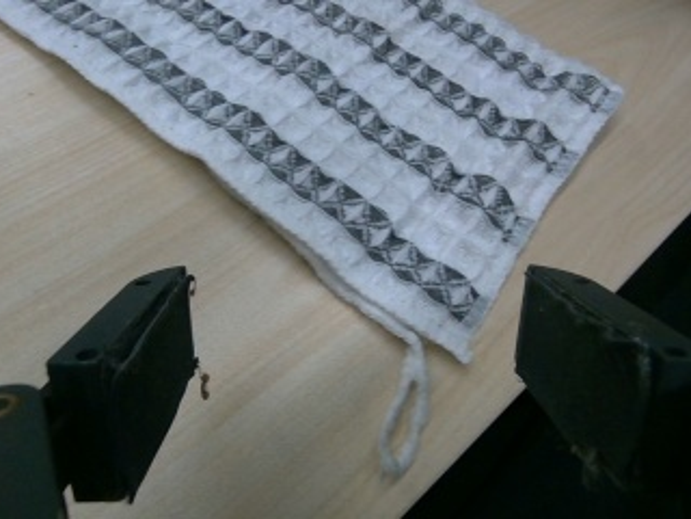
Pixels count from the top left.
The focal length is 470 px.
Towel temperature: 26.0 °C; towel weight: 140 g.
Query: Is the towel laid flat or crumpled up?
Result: Laid mostly flat
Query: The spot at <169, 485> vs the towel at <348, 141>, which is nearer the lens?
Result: spot at <169, 485>
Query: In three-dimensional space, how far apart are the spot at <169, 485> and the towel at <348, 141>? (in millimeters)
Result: 114
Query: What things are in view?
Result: A white towel with dark patterned stripes and a hanging loop lies on a light wooden table, with black gripper jaws at the edges.
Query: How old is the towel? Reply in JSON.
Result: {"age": null, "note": "can't tell from the photo"}
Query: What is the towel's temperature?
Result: 26.0 °C
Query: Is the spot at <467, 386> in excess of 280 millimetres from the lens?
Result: No.
